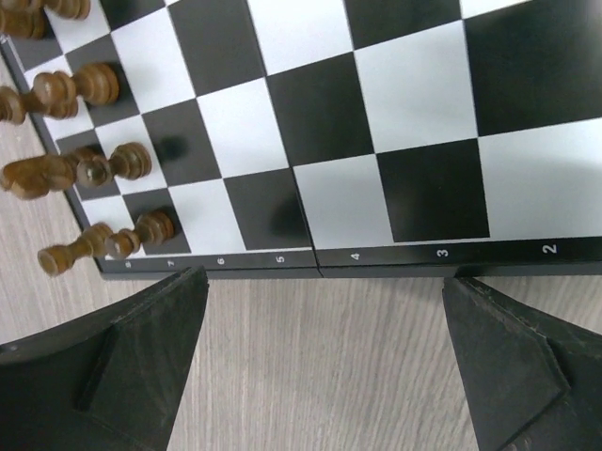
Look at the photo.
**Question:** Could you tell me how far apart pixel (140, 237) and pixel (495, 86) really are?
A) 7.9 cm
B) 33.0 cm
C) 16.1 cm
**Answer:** C) 16.1 cm

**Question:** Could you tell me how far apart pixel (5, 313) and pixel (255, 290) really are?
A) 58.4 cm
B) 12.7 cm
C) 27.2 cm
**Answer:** C) 27.2 cm

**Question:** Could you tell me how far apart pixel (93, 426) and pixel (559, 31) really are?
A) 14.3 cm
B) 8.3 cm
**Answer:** A) 14.3 cm

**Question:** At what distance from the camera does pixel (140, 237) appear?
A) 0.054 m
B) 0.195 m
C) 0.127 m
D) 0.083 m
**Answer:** B) 0.195 m

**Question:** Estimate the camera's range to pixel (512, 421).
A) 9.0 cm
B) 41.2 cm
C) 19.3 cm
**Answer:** A) 9.0 cm

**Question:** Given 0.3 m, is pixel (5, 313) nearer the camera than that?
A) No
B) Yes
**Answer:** A) No

